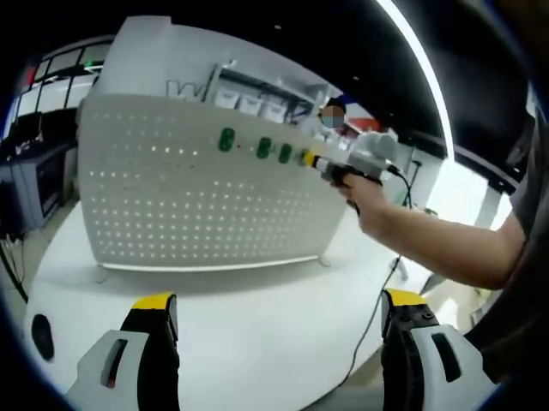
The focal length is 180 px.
> How much further from the camera does point (x=365, y=260) appear to be than point (x=240, y=147)?
Approx. 386 millimetres.
> how far is point (x=234, y=187) from point (x=280, y=332) in real life
Approx. 318 millimetres.
> Not the pixel distance, the real one: how far is point (x=214, y=198) from point (x=365, y=260)?
Approx. 674 millimetres.
> Find the distance between point (x=304, y=103) and the camera.
Approx. 2696 millimetres.
> Say the depth of point (x=214, y=198).
Approx. 349 millimetres.
> Camera-to-point (x=234, y=187) range?
Approx. 359 millimetres.
> Camera-to-point (x=220, y=312) range?
Approx. 325 millimetres.
> What is the distance between the camera and point (x=280, y=332)?
Approx. 320 millimetres.
